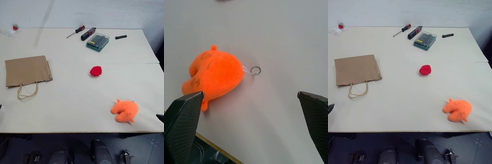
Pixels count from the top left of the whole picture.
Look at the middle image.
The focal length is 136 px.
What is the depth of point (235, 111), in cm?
20.0
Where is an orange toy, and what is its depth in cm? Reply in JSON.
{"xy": [214, 74], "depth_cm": 17.2}
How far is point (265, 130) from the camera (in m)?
0.18
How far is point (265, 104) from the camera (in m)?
0.20
